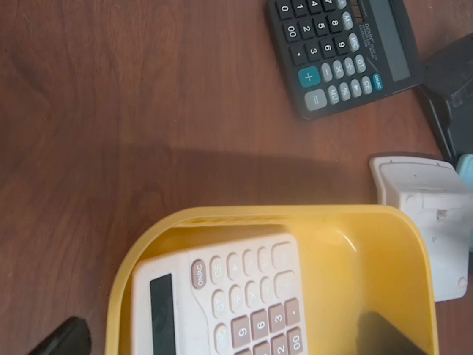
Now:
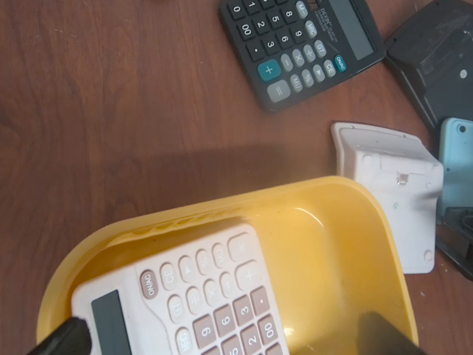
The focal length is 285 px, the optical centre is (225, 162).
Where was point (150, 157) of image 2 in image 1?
[181, 147]
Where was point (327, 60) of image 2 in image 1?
[366, 76]
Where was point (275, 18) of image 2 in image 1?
[321, 25]
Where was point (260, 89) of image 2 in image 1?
[297, 95]
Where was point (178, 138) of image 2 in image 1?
[211, 132]
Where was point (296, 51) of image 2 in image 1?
[337, 62]
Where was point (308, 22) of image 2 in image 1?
[352, 34]
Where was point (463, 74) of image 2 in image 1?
out of view
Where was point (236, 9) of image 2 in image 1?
[284, 8]
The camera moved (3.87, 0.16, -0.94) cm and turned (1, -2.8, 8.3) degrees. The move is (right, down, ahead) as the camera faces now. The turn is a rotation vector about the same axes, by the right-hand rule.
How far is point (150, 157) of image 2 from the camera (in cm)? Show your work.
Same point in image 1: (181, 147)
Lens distortion: small
With the camera's turn undone = (181, 147) rotated by (-1, 2.8, -8.3) degrees = (194, 158)
Shift in x = 194 − 150 = 44 px
Pixels from centre = 194 − 225 = -31 px
Depth = (focal length × move right − pixels from centre × move ahead) ÷ shift = (285 × 3.87 − (-31) × (-0.94)) ÷ 44 = (1102.95 − 29.14) ÷ 44 = 1073.81 ÷ 44 = 24.4 cm
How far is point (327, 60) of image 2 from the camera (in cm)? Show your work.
Same point in image 1: (366, 76)
Lens distortion: small, but non-square pixels can throw off triangulation
Depth ≈ 28.9 cm
